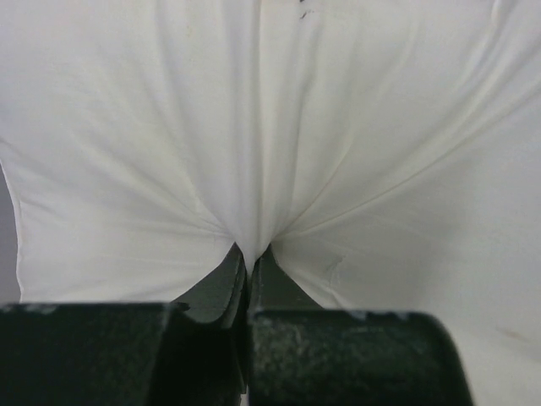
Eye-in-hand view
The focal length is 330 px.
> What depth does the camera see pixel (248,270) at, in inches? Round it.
around 4 in
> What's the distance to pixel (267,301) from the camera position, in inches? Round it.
around 3 in
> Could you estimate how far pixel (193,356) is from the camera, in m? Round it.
around 0.05 m
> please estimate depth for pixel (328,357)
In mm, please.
around 30 mm
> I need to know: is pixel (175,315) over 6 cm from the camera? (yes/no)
no
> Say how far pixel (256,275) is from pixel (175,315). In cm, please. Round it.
around 6 cm
